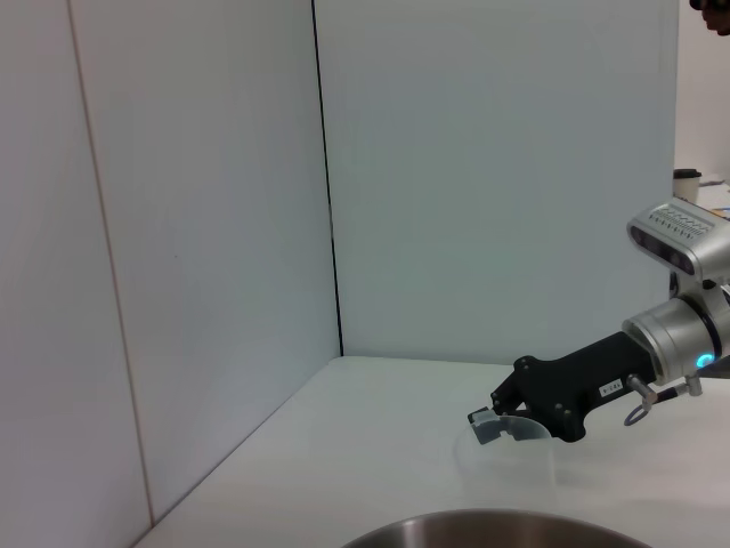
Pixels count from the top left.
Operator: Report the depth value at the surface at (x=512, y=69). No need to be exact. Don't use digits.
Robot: Seventy-seven centimetres.
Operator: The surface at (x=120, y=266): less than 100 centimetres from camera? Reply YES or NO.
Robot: YES.
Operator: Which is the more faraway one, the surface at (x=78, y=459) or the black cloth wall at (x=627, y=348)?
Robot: Can't see any black cloth wall.
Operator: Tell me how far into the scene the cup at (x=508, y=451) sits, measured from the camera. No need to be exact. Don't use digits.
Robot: Sixty-four centimetres.
